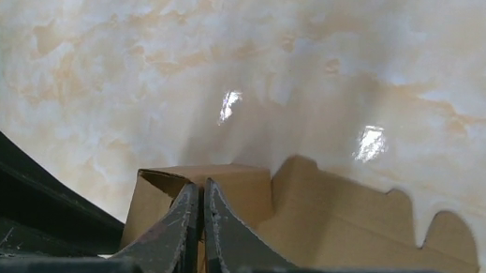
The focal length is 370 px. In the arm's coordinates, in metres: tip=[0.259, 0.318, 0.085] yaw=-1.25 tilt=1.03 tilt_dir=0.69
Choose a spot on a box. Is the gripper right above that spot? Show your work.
Box: at (321, 219)
Spot straight below the gripper: (247, 183)
Gap right in the picture ≈ 0.029 m
Gap up in the picture ≈ -0.019 m
Picture right, in the arm's axes = (cos(yaw), sin(yaw)) = (cos(-1.25), sin(-1.25)) = (0.315, -0.949)
Picture up, in the arm's axes = (-sin(yaw), cos(yaw)) = (0.949, 0.315)
Move = gap right · picture right + gap up · picture up = 0.029 · (0.315, -0.949) + (-0.019) · (0.949, 0.315) = (-0.009, -0.034) m
Goal = tip + move = (0.259, 0.318) + (-0.009, -0.034) = (0.250, 0.284) m
Length of the move = √((-0.009)² + (-0.034)²) = 0.035 m
Lined up (within 0.02 m)? 0.035 ≥ 0.02, so no
